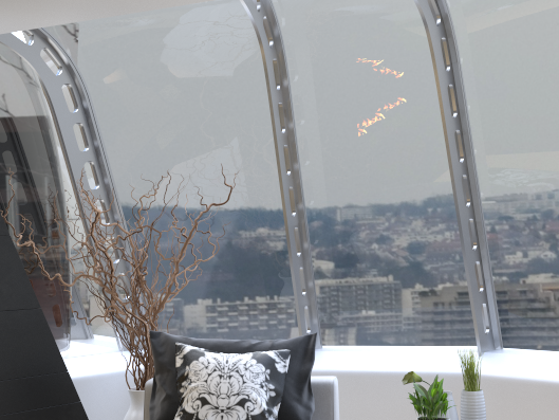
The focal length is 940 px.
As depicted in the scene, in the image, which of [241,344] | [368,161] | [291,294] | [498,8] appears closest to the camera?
[241,344]

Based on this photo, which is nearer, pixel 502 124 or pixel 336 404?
pixel 336 404

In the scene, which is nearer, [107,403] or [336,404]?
[336,404]

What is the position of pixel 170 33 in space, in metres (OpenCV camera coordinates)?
(-0.76, -1.23, 6.57)

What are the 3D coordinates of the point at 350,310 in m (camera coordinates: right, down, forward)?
(0.51, 0.73, 6.83)

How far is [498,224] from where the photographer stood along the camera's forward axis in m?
6.25

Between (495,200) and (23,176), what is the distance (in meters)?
3.25

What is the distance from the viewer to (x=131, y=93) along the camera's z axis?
692 cm

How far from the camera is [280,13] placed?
628 cm

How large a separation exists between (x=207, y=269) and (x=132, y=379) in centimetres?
100

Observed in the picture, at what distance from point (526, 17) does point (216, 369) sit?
2.75m

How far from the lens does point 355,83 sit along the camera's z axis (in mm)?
6389

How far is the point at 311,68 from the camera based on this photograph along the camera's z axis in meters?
6.46

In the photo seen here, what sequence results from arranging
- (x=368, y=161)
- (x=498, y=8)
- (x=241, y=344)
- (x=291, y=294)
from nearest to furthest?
(x=241, y=344) → (x=498, y=8) → (x=368, y=161) → (x=291, y=294)

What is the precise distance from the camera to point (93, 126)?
7.06 metres

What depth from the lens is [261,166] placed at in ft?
22.1

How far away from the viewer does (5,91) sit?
21.4ft

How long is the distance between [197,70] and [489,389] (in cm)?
295

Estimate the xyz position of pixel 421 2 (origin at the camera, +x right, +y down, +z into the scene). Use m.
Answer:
(0.85, -1.24, 5.75)

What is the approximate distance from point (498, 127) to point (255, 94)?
1682mm

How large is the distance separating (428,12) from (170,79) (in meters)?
1.96

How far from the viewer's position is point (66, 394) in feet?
18.4

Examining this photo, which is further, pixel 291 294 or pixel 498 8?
pixel 291 294
